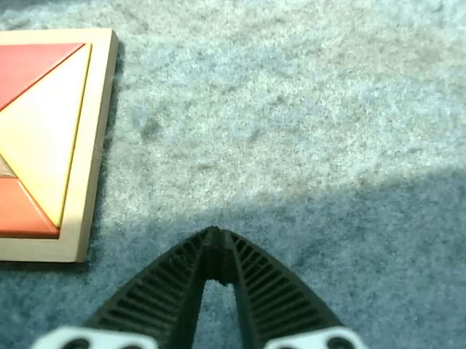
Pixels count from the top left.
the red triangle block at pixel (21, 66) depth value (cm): 17.0
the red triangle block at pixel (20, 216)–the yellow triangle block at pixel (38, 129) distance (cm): 4.2
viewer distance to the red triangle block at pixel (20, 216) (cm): 14.8
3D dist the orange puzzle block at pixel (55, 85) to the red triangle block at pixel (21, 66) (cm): 2.4
